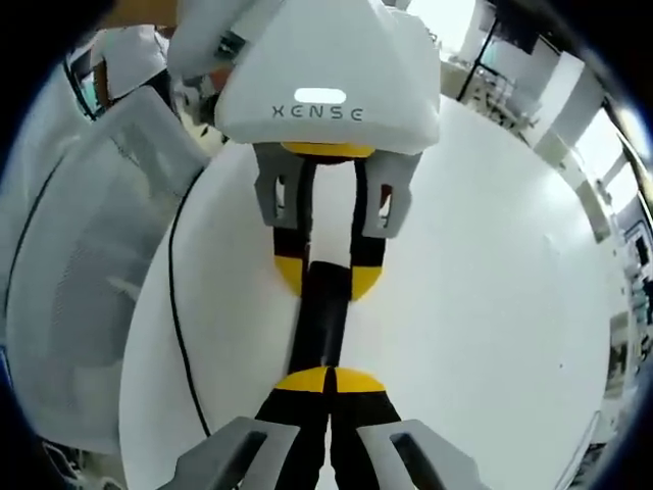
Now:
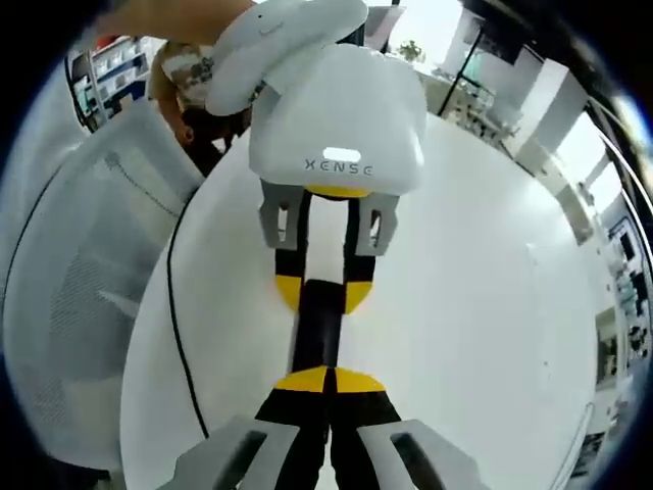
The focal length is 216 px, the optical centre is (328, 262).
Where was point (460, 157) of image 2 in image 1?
[478, 144]
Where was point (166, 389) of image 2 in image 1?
[165, 376]
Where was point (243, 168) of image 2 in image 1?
[250, 150]
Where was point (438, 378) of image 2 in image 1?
[446, 377]
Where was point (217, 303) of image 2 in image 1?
[218, 289]
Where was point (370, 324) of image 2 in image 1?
[378, 315]
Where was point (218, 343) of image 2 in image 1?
[218, 331]
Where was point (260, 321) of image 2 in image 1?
[261, 308]
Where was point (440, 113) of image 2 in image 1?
[458, 99]
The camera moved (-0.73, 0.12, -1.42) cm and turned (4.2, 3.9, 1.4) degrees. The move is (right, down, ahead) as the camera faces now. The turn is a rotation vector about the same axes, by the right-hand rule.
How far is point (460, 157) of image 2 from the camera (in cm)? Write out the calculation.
Same point in image 1: (478, 144)
Lens distortion: too large to triangulate
Estimated depth ≈ 38.4 cm
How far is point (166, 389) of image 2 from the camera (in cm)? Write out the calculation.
Same point in image 1: (165, 376)
Lens distortion: too large to triangulate
Estimated depth ≈ 13.8 cm
